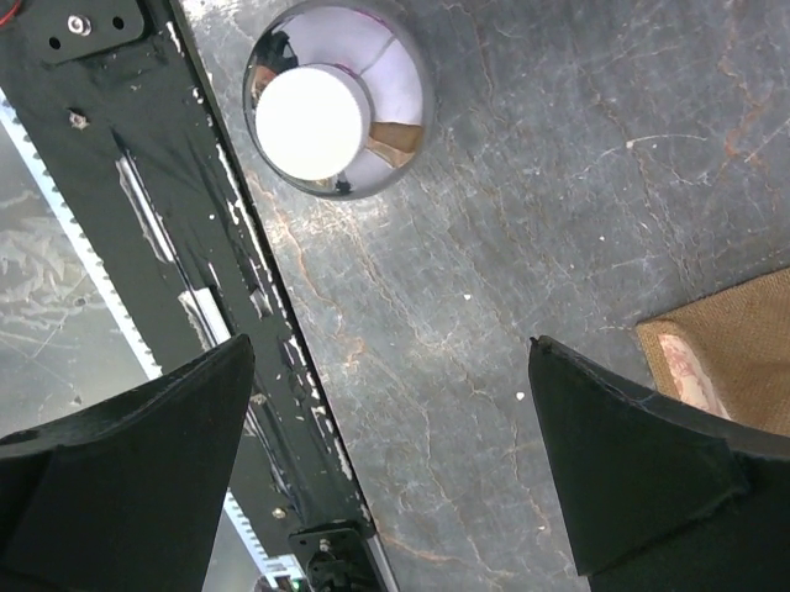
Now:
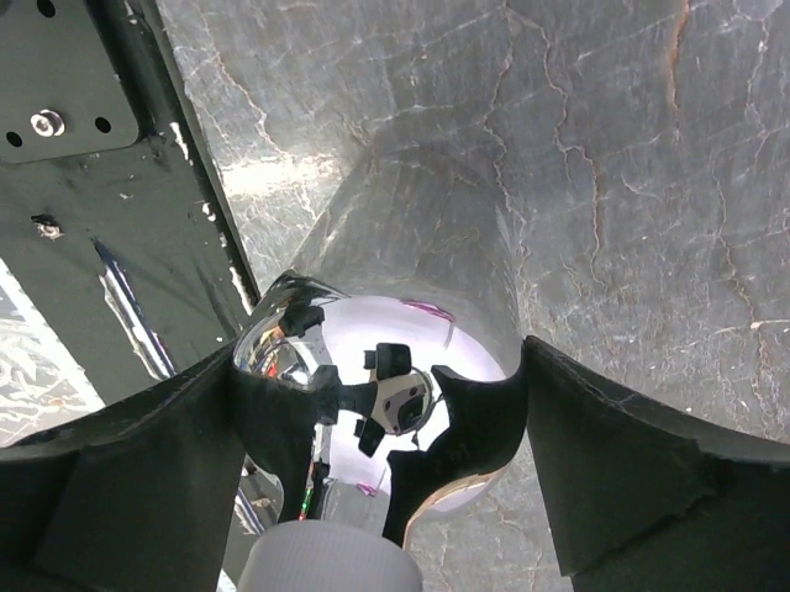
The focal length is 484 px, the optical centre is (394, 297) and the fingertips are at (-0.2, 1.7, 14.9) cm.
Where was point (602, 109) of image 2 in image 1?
out of view
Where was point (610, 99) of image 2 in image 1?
out of view
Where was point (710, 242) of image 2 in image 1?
[573, 71]
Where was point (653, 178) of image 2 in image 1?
[517, 22]
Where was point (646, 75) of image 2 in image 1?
out of view
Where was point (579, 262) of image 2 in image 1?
[480, 103]
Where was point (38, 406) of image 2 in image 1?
[64, 308]
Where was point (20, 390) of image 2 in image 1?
[50, 293]
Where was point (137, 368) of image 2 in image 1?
[146, 252]
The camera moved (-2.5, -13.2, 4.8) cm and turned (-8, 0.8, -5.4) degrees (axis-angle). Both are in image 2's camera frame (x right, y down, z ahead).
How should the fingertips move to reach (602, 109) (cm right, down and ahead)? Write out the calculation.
Same point in image 1: out of view, so can't triangulate
Depth ≈ 17.9 cm
Right of the camera ≈ 7.8 cm
Down from the camera ≈ -7.1 cm
From the fingertips = (right, down, depth) - fingertips = (7.8, -7.1, 17.9) - (-0.2, 1.7, 14.9) = (8.0, -8.8, 3.0) cm
Is that point where the fingertips would close? no
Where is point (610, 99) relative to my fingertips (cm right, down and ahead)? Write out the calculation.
Same point in image 1: out of view, so can't triangulate
Depth ≈ 17.7 cm
Right of the camera ≈ 8.0 cm
Down from the camera ≈ -7.4 cm
From the fingertips = (right, down, depth) - fingertips = (8.0, -7.4, 17.7) - (-0.2, 1.7, 14.9) = (8.2, -9.1, 2.8) cm
Is that point where the fingertips would close? no
